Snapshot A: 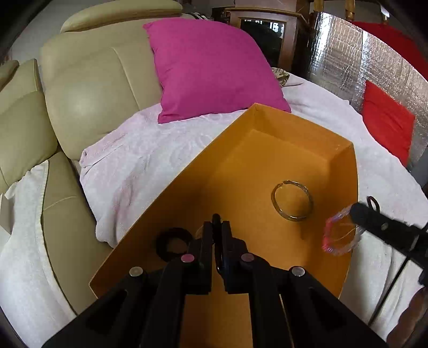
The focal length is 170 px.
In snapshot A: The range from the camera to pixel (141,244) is 150 millimeters.
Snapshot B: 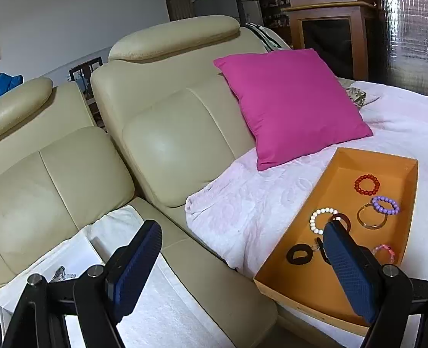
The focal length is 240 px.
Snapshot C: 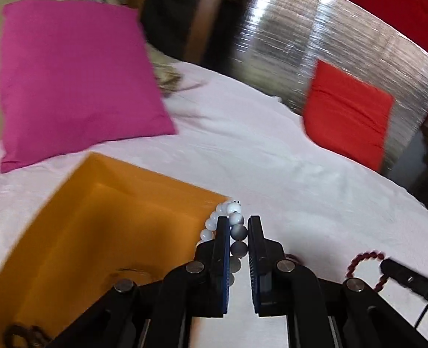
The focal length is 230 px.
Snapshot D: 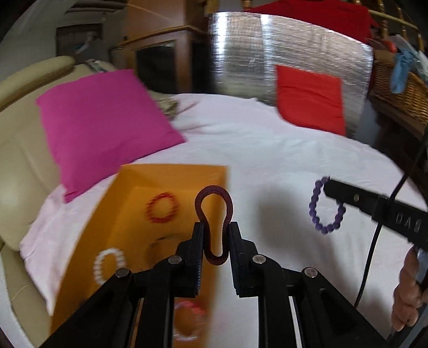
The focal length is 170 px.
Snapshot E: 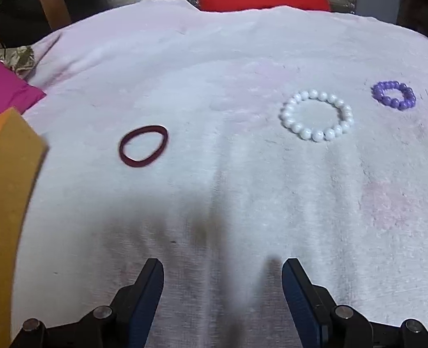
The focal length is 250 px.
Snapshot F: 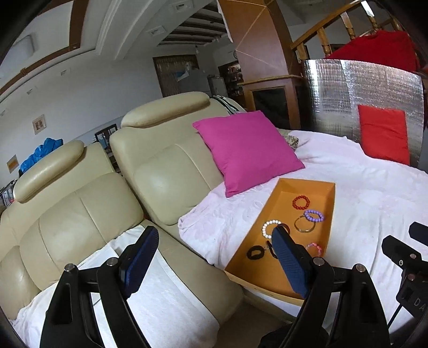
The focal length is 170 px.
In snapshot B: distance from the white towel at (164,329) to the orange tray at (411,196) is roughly 487 millimeters
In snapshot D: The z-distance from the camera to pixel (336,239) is 220 millimeters.
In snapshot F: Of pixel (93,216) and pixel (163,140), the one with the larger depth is pixel (163,140).
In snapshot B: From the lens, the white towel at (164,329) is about 309 millimeters away.
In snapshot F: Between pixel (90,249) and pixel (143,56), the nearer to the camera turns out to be pixel (90,249).
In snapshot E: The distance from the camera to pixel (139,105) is 265 millimeters.
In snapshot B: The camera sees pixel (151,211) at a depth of 635 millimeters.
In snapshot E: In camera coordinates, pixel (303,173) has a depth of 165 millimeters.
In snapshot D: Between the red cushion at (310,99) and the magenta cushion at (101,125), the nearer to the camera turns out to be the magenta cushion.
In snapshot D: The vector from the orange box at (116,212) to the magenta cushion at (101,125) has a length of 226 millimeters.
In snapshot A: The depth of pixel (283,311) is 44 millimeters.
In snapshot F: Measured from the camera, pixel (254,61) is 902 millimeters away.
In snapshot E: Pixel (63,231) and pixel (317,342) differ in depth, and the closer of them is pixel (317,342).
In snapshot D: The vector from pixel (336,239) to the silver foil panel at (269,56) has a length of 957 millimeters.
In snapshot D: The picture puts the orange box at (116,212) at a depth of 266 millimeters.
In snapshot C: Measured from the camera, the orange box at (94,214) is 272 millimeters away.
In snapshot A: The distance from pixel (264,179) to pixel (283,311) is 200 millimeters.
